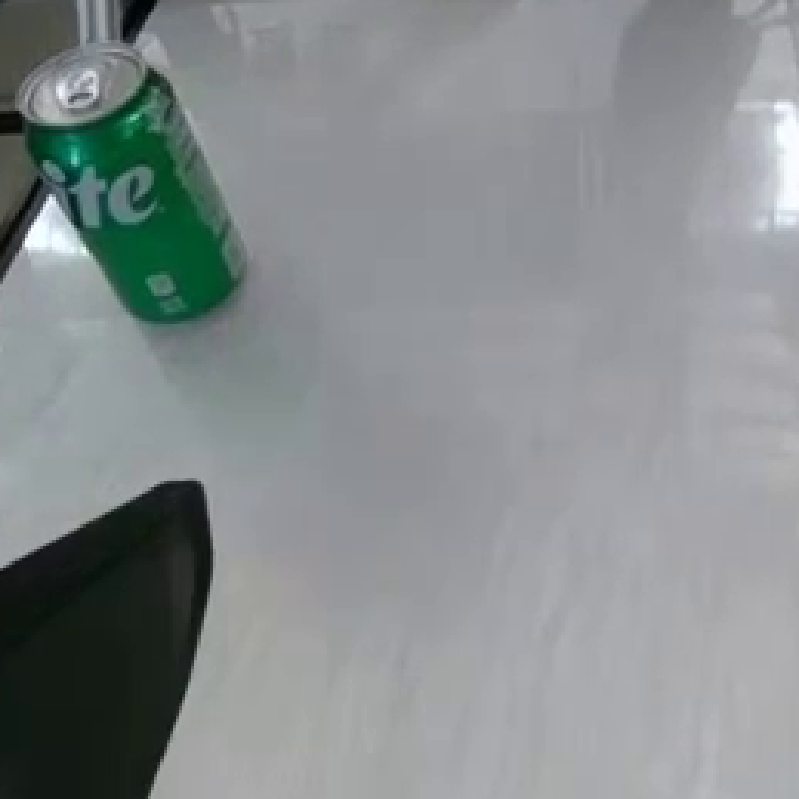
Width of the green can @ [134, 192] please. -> roughly 6.0 cm
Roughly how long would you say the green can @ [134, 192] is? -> roughly 13.0 cm
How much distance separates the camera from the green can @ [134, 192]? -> roughly 42.4 cm
